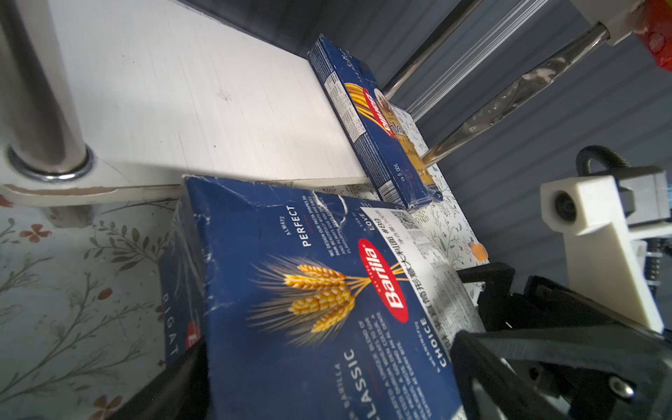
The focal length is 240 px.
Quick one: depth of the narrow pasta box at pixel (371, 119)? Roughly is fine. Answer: Roughly 31 cm.
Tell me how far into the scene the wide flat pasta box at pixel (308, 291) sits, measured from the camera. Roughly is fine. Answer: Roughly 11 cm.
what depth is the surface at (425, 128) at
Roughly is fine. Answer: Roughly 83 cm.
